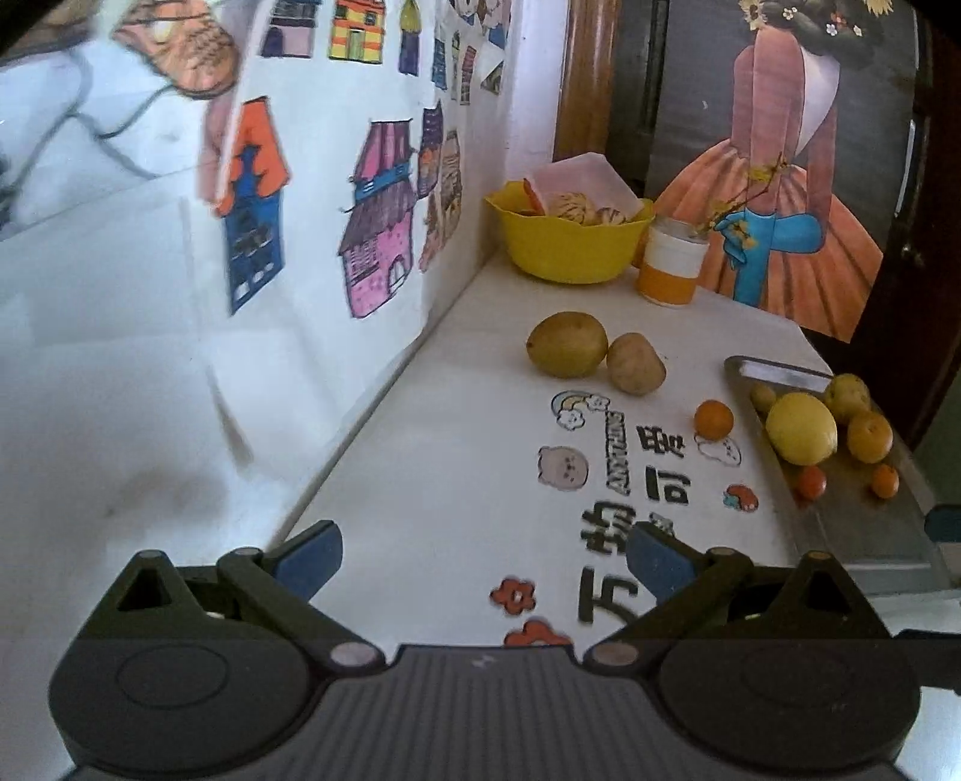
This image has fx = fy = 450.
Operator: I'm about to grab the small brownish fruit at x=635, y=367. How wide is it?
[A] 11 millimeters [B] 22 millimeters [C] 44 millimeters [D] 87 millimeters
Robot: C
